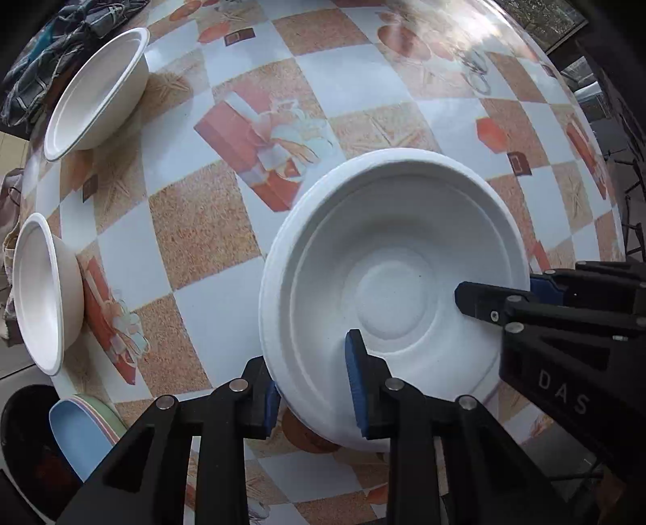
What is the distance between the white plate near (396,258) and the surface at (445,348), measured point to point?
5.9 cm

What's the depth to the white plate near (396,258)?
12.9 cm

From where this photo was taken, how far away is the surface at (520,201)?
12.9 cm

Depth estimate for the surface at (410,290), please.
13.0 cm

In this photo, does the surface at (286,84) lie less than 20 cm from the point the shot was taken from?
yes

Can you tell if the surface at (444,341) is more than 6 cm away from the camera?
yes

